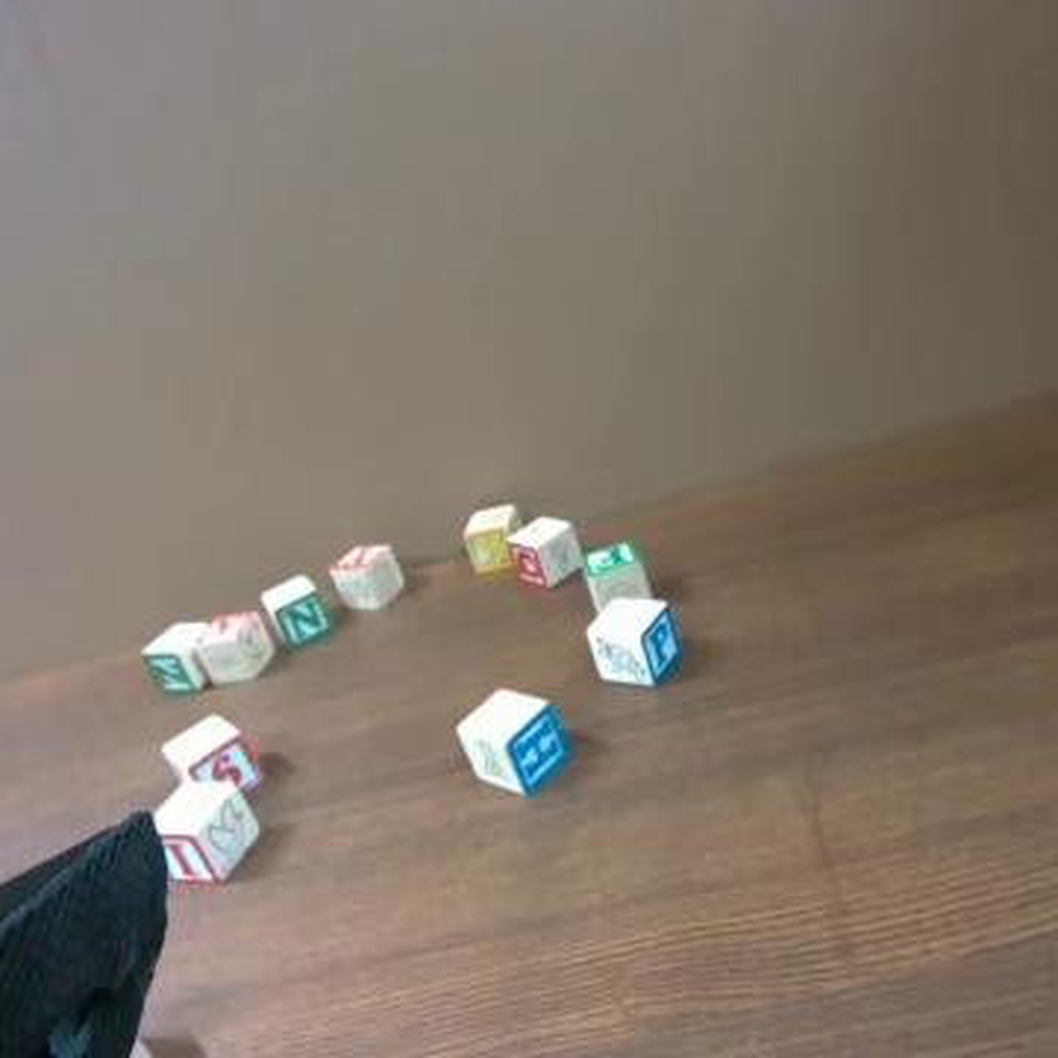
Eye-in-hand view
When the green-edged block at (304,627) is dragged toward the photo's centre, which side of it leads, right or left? Right.
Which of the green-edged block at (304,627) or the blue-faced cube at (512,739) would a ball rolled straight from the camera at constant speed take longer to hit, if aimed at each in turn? The green-edged block.
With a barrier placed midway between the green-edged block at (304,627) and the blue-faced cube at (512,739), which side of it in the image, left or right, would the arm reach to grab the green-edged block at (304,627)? Left.
